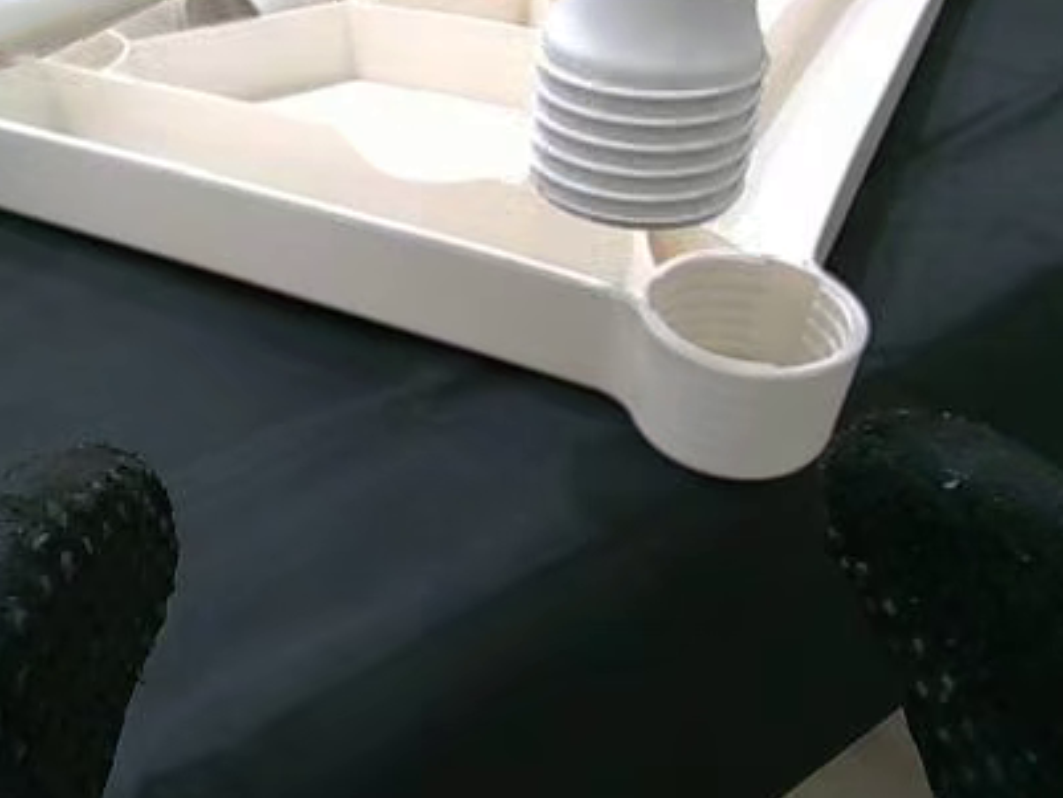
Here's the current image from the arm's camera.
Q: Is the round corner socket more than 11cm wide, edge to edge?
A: No
